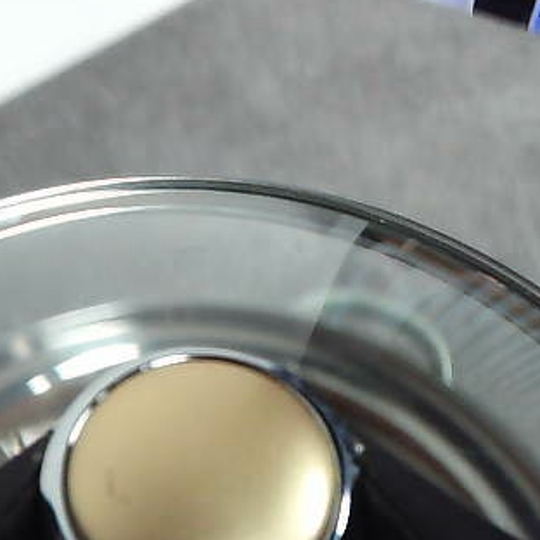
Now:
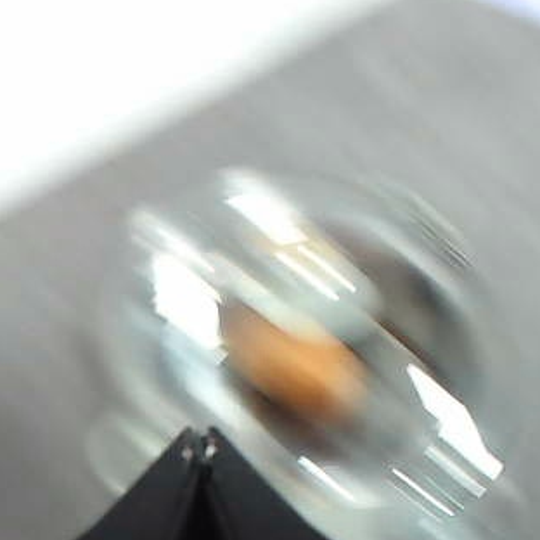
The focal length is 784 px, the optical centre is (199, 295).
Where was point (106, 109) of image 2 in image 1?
out of view
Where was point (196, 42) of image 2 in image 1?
out of view
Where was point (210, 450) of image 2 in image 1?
on the gripper
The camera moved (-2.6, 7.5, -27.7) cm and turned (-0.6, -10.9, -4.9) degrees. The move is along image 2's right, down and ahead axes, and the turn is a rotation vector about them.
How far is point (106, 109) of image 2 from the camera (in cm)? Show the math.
Same point in image 1: out of view, so can't triangulate
Depth by eye: about 88.4 cm
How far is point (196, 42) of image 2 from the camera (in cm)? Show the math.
Same point in image 1: out of view, so can't triangulate
Depth by eye: about 92.4 cm
